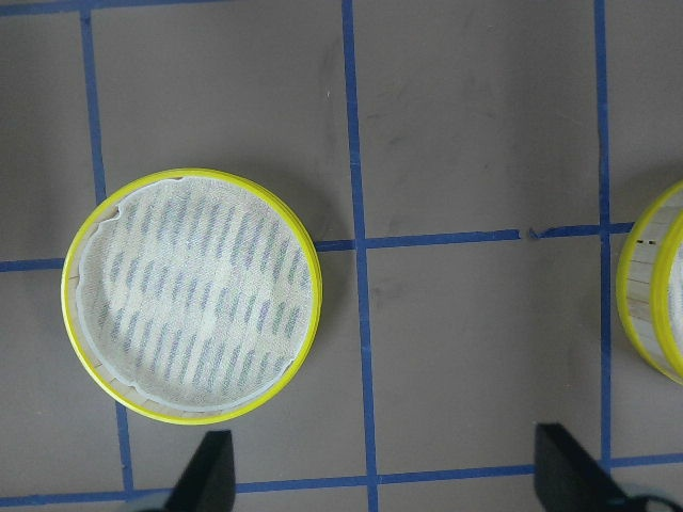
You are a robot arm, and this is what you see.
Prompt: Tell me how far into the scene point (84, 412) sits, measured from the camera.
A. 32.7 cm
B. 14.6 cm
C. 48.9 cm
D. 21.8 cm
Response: C

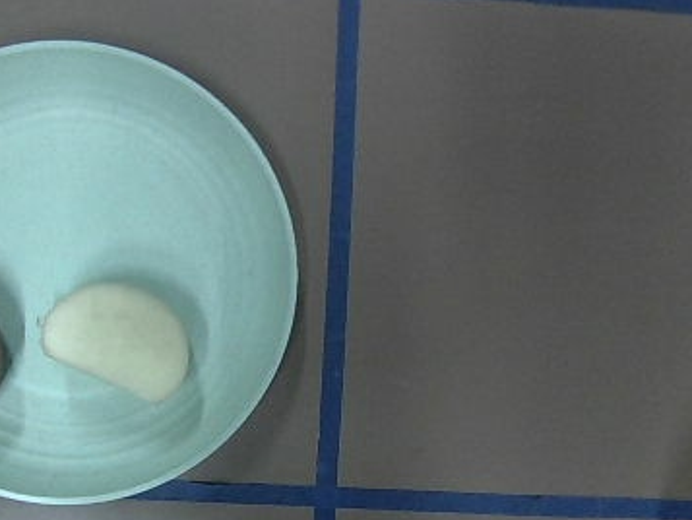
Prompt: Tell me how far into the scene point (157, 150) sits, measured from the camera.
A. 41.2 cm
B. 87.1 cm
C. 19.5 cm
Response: A

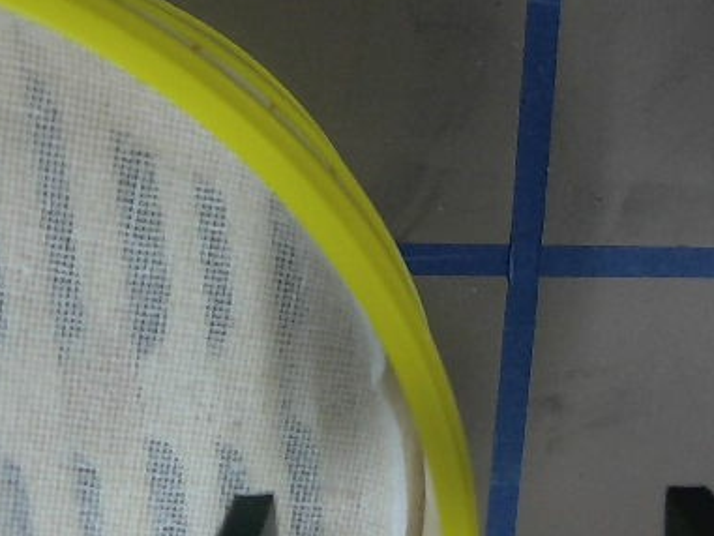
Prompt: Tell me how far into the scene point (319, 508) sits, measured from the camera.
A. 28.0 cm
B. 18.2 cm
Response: B

